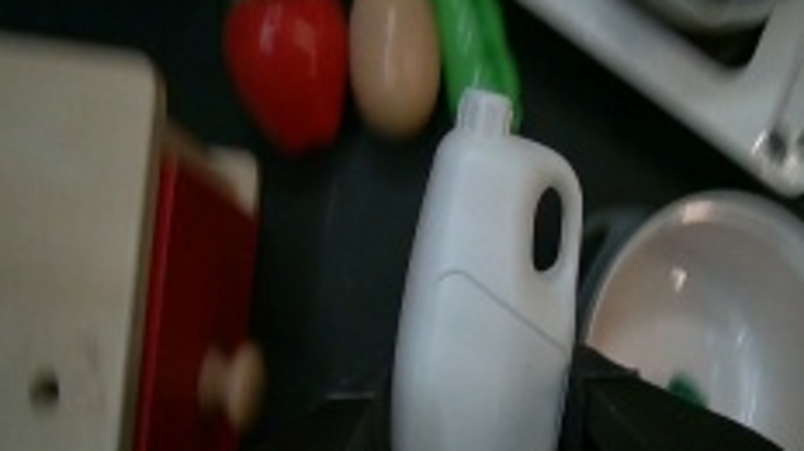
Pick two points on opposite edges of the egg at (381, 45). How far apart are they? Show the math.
Physical size ≈ 3.6 cm
Edge pixels: (351, 45), (438, 45)
Apparent size = 438 − 351 = 87 px
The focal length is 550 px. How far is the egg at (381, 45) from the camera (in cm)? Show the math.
Depth = focal length × physical size ÷ apparent size = 550 × 3.6 ÷ 87 = 22.8 cm
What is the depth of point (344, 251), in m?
0.249
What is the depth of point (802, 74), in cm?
23.0
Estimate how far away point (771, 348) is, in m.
0.242
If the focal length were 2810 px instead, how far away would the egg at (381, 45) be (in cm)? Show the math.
Depth = focal length × physical size ÷ apparent size = 2810 × 3.6 ÷ 87 = 116.3 cm
